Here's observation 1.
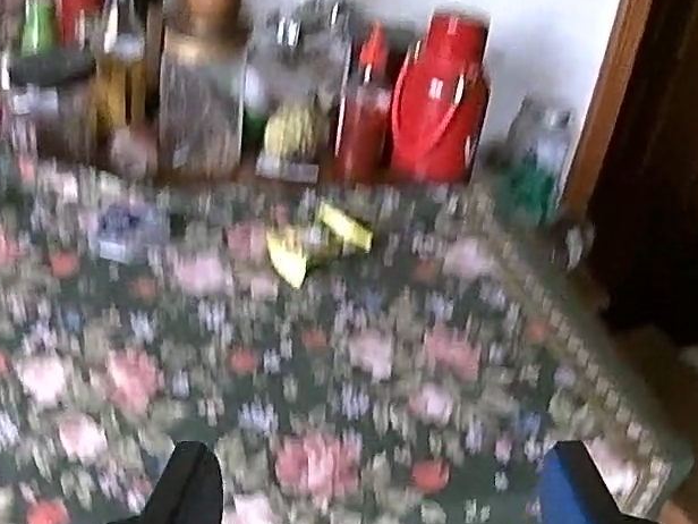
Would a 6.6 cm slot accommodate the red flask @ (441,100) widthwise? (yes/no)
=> no
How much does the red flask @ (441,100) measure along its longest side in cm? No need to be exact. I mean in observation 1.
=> 20
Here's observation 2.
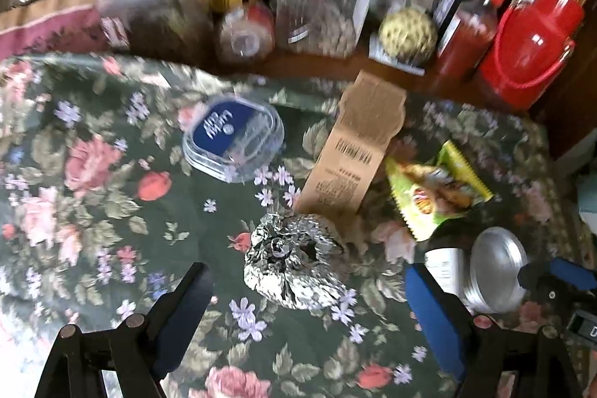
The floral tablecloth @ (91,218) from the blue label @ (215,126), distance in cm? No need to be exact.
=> 13
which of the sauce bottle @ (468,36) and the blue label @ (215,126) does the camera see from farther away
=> sauce bottle
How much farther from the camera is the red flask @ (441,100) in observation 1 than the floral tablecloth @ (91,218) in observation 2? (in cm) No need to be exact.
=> 58
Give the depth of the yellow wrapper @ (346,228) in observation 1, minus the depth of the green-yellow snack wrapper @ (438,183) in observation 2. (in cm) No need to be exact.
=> 49
